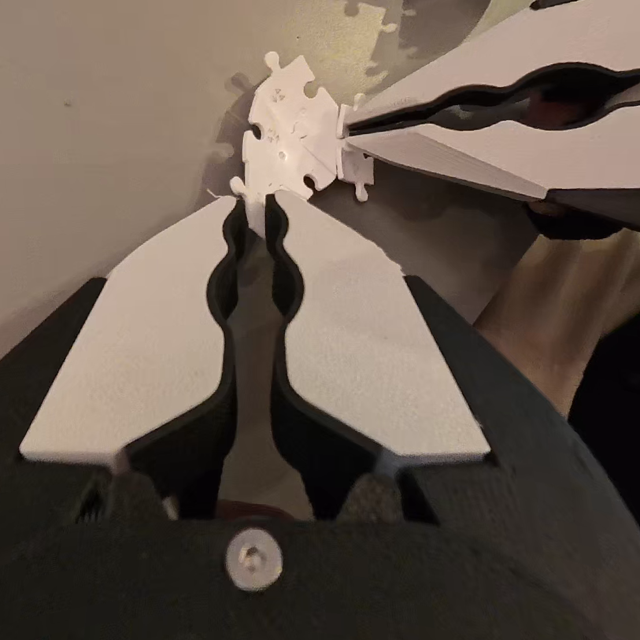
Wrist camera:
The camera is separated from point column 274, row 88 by 5.9 inches.
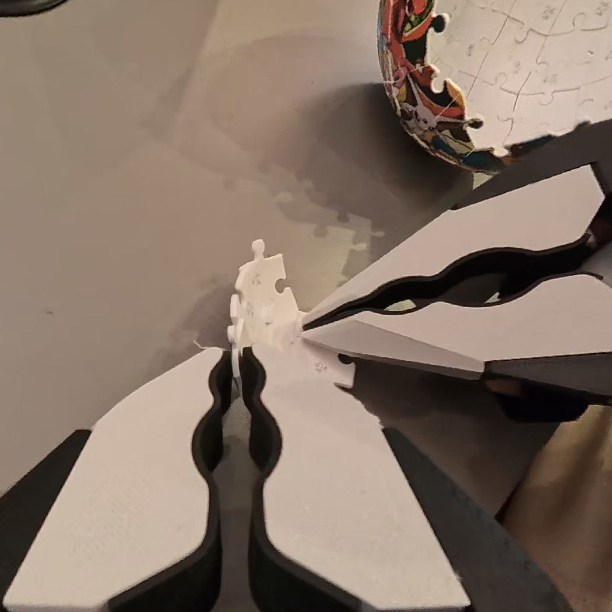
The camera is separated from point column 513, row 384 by 7.1 inches.
